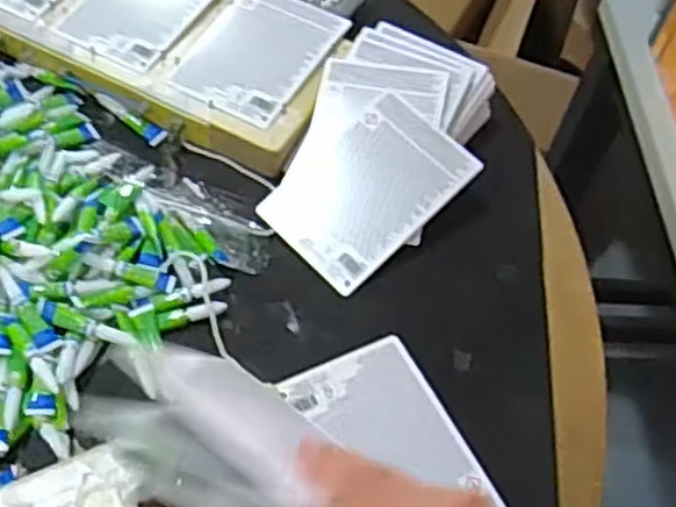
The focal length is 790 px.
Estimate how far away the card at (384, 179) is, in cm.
70.2
